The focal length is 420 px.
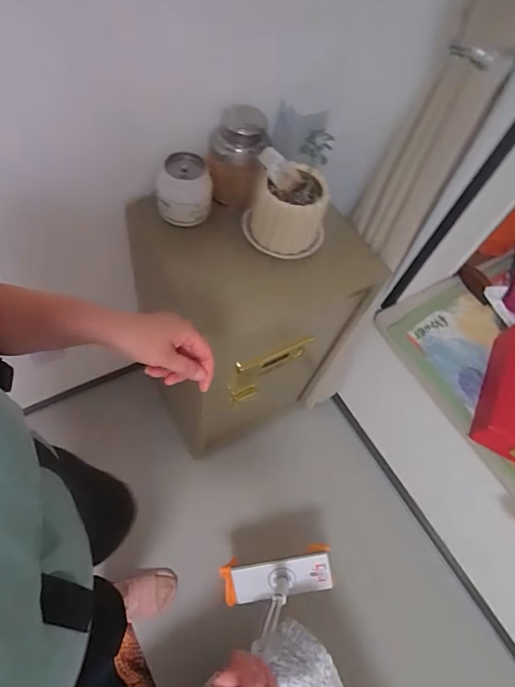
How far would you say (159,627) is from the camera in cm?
122.6

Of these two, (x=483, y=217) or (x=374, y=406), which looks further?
(x=374, y=406)

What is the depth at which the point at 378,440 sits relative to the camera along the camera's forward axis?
1.49m

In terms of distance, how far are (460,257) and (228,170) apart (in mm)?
675

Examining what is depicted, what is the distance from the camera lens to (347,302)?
3.100ft

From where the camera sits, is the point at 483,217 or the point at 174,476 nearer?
the point at 483,217

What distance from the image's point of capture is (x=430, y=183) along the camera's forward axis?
87.6 centimetres

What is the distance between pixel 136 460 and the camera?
1437mm

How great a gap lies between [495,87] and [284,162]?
0.34 m

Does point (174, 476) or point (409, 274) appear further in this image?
point (174, 476)

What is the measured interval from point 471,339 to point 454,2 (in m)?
0.76

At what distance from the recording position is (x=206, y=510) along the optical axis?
1.41m

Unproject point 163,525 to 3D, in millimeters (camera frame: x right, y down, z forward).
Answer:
(-315, 598, 1368)

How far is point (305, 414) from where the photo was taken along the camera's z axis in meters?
1.54

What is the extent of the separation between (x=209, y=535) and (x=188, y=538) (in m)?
0.07

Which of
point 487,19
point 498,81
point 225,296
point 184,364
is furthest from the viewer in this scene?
point 225,296

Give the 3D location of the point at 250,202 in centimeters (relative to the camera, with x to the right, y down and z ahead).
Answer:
(-1.8, -29.3, 88.1)

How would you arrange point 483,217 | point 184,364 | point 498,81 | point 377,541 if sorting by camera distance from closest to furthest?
point 184,364, point 498,81, point 483,217, point 377,541

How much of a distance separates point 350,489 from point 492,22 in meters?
1.26

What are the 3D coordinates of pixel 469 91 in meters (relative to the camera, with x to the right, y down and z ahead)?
(0.333, -0.400, 0.704)

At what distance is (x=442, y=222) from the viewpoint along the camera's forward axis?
3.082 feet

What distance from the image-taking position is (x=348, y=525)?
1401mm

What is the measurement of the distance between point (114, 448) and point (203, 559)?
469mm
